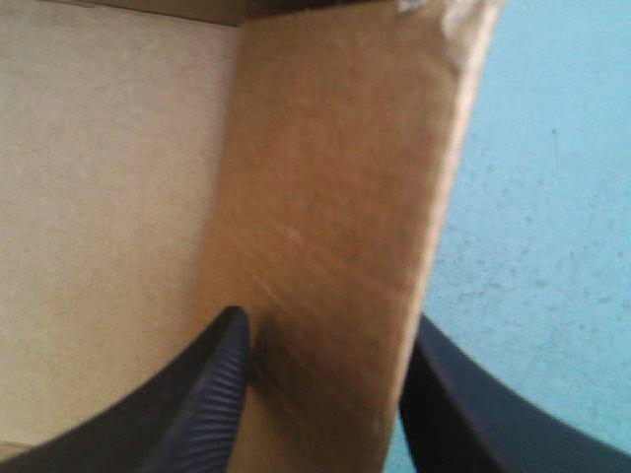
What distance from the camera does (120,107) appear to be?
0.716 feet

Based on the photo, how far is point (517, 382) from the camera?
0.216 m

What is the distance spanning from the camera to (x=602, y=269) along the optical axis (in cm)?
22.2

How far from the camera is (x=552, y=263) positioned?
221mm

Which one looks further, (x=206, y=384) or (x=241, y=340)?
(x=241, y=340)

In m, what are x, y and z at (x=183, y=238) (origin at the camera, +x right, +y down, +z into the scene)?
(-0.058, 0.011, 0.214)

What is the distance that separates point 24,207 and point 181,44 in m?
0.099

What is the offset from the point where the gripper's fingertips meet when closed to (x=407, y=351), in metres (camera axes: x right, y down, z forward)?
(0.018, -0.003, -0.019)

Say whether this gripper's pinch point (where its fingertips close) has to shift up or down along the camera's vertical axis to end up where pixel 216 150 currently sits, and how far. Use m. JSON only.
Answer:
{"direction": "up", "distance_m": 0.060}

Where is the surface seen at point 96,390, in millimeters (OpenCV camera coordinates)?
(-92, 75, 207)

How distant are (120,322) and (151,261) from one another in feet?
0.094

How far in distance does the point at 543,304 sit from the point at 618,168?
72 millimetres

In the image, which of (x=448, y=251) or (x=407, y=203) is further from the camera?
(x=448, y=251)

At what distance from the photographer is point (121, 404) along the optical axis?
0.254 ft

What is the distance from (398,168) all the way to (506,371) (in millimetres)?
151

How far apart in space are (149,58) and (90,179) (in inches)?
2.36

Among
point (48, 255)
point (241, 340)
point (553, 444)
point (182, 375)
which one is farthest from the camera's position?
point (48, 255)

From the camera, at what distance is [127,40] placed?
220 mm

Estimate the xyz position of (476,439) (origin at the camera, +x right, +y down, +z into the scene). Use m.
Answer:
(0.022, 0.031, 0.067)

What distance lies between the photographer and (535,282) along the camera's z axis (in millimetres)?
220

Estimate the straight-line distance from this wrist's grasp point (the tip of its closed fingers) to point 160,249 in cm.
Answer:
11.5

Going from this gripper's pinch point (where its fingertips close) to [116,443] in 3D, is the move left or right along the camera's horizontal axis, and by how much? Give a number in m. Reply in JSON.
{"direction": "left", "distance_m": 0.028}

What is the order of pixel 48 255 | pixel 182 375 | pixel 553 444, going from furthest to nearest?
pixel 48 255
pixel 182 375
pixel 553 444

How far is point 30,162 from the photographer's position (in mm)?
215

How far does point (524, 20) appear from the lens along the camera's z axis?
0.754ft

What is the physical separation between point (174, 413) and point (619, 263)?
21.7cm

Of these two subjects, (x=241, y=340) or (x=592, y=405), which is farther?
(x=592, y=405)
